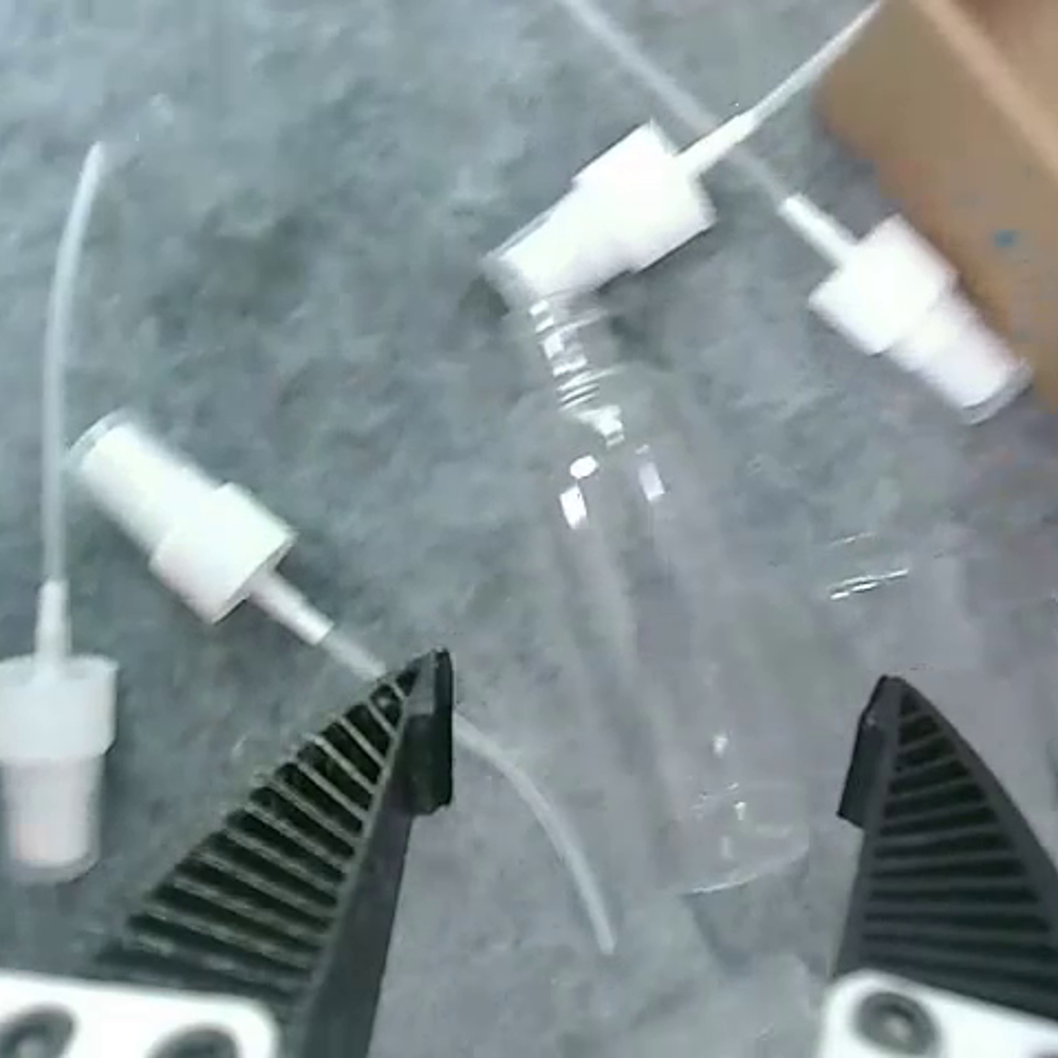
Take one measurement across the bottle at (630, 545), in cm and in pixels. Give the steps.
Actual size: about 13.5 cm
Opposite edges: (520, 308), (783, 872)
Size in the image = sqrt((783 - 520)^2 + (872 - 308)^2) = 622 px
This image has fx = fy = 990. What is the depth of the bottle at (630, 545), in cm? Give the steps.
Distance = focal length * actual size / size in the image = 990 * 13.5 / 622 = 21.5 cm
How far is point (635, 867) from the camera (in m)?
0.216
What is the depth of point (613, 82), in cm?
20.9
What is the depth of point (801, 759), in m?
0.218
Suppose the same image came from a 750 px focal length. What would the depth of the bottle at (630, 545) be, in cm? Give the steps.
Distance = focal length * actual size / size in the image = 750 * 13.5 / 622 = 16.3 cm
